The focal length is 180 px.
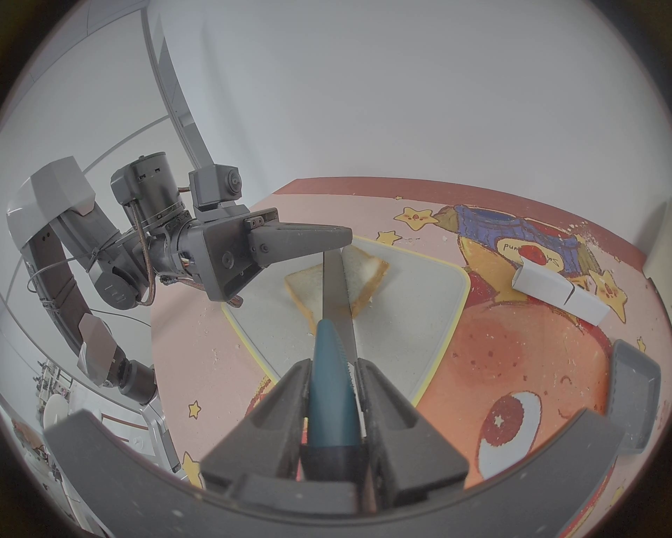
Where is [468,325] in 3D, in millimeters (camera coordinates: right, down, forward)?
(112, 49, 130)

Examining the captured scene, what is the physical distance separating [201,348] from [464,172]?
522mm

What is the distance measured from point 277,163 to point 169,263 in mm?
649

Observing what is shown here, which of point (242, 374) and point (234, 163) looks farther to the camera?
point (234, 163)

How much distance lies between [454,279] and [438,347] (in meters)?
0.075

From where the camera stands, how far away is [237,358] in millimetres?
163

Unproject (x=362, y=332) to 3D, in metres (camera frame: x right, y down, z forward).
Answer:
(0.022, 0.056, 0.152)

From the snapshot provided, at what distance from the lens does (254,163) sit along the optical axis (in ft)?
2.333

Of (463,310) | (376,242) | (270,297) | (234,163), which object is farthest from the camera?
(234,163)

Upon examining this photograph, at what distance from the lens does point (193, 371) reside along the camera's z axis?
0.160m

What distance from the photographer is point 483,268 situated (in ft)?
0.534

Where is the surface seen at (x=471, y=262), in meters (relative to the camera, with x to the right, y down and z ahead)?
(0.150, -0.007, 0.174)

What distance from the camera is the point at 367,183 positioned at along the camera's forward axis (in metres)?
0.408

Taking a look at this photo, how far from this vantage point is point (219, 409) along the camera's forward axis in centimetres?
12.5

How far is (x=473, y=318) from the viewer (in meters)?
0.132

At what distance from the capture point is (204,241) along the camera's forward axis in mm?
86

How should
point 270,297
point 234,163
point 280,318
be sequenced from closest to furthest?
1. point 280,318
2. point 270,297
3. point 234,163

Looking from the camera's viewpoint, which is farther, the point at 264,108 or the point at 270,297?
the point at 264,108

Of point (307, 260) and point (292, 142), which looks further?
point (292, 142)

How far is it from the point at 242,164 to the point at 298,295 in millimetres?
926

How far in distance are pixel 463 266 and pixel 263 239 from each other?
7.76 inches

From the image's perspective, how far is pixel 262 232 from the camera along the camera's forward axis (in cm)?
12.2

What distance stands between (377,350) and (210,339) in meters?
0.200
